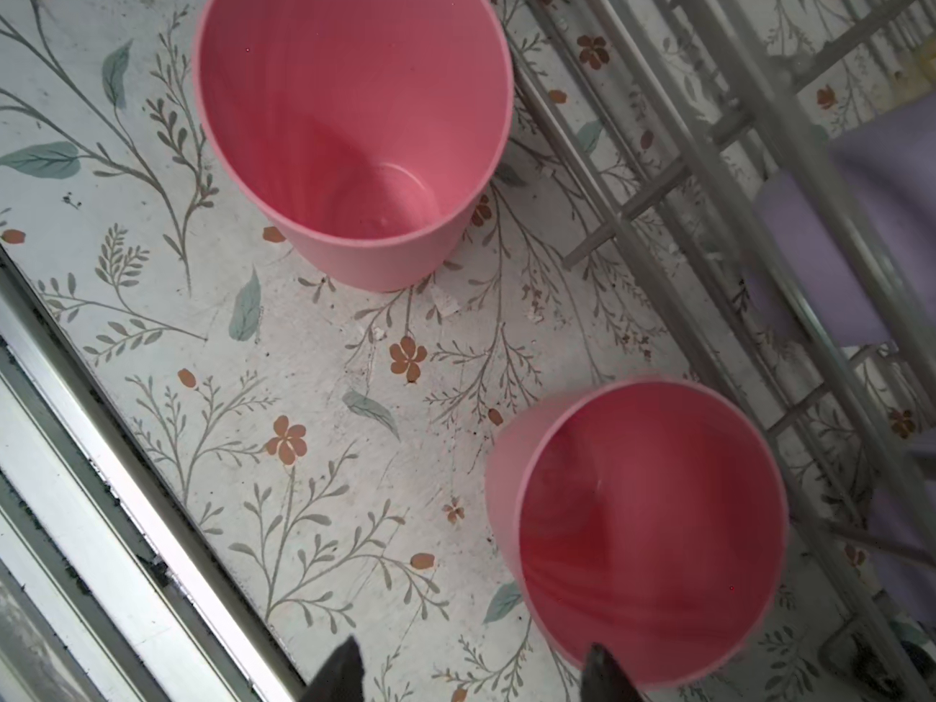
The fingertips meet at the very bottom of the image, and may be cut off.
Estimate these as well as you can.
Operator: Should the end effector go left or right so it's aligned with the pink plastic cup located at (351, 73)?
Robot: left
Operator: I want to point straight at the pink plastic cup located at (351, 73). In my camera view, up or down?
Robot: up
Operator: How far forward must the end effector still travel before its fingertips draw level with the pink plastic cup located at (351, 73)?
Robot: 13.9 centimetres
